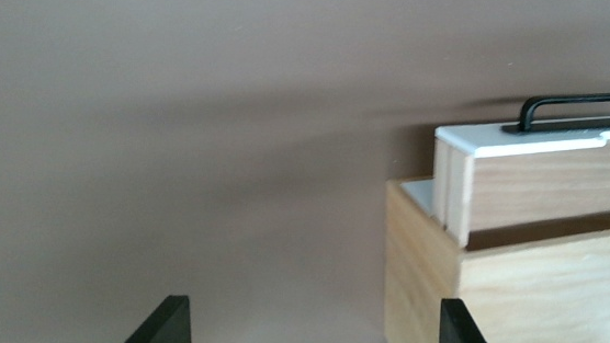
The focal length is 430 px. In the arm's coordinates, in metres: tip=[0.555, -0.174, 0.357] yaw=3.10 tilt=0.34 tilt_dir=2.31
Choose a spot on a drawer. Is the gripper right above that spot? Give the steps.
Drawer: at (561, 167)
Spot straight below the gripper: (260, 103)
Offset right in the picture ≈ 0.322 m
Offset up in the picture ≈ -0.068 m
Picture right, in the arm's axes = (cos(yaw), sin(yaw)) = (cos(3.10), sin(3.10)) = (-0.999, 0.042)
Picture up, in the arm's axes = (-sin(yaw), cos(yaw)) = (-0.042, -0.999)
Move = offset right × picture right + offset up × picture up = 0.322 × (-0.999, 0.042) + (-0.068) × (-0.042, -0.999) = (-0.319, 0.081) m
Goal = tip + move = (0.555, -0.174) + (-0.319, 0.081) = (0.236, -0.093) m
Distance to move = √((-0.319)² + 0.081²) = 0.329 m
Lined up (within 0.02 m)? 0.329 ≥ 0.02, so no
